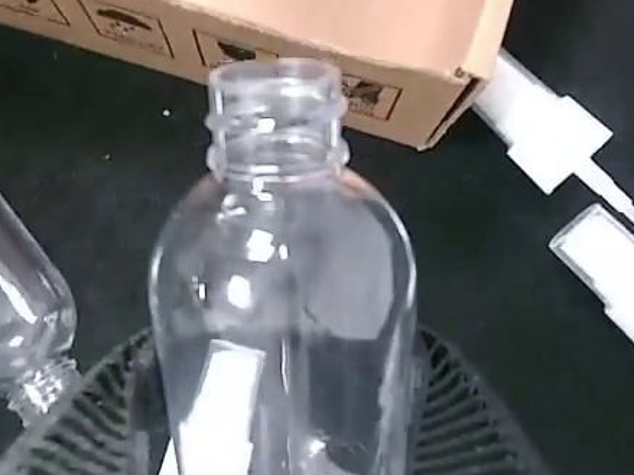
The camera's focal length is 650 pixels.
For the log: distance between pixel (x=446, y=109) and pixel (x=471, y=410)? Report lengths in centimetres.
8.8 centimetres

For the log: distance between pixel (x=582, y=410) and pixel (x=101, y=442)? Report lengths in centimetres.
14.4 centimetres

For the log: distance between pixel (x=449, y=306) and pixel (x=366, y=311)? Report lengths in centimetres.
9.6 centimetres

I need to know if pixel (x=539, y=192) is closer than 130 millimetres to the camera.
no

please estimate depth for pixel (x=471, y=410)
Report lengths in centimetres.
10.6 centimetres

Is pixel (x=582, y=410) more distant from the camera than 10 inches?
no

